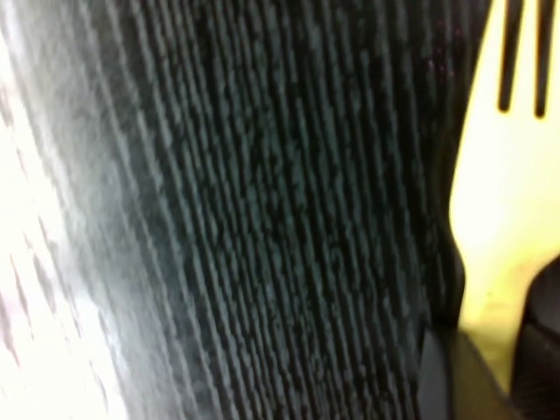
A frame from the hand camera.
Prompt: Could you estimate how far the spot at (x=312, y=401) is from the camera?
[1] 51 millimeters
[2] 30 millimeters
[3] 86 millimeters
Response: [3]

